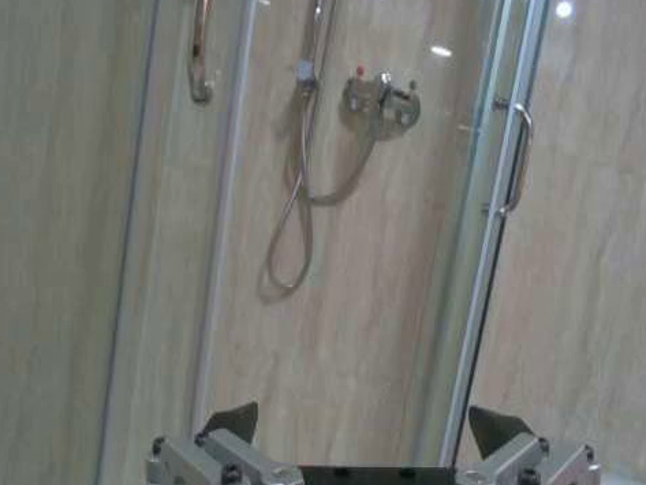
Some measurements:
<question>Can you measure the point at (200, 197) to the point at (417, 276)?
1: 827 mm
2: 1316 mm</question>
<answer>1</answer>
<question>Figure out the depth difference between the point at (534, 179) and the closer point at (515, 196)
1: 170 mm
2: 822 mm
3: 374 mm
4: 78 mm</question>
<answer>3</answer>
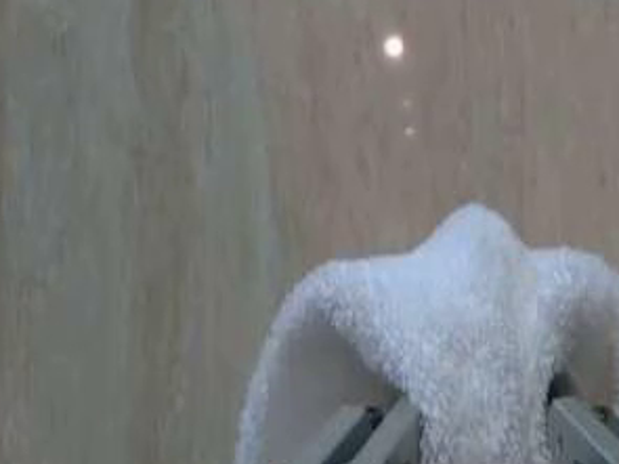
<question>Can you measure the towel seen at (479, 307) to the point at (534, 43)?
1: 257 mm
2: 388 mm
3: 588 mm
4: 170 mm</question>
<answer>4</answer>
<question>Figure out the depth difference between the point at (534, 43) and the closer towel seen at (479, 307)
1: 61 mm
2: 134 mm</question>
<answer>2</answer>
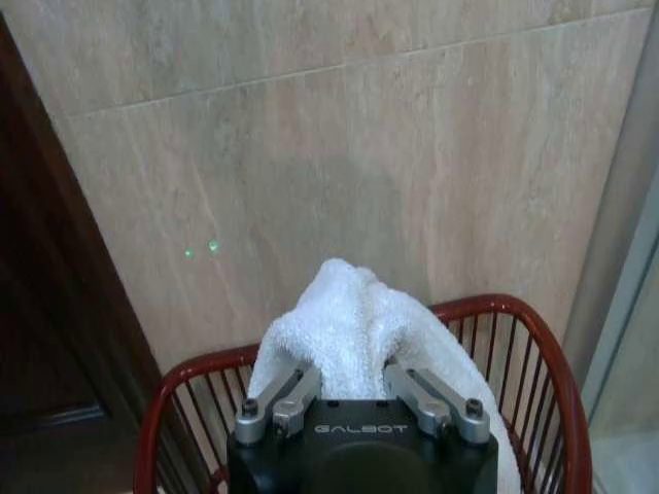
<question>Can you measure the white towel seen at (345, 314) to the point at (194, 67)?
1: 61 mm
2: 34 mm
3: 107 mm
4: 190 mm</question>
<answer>4</answer>
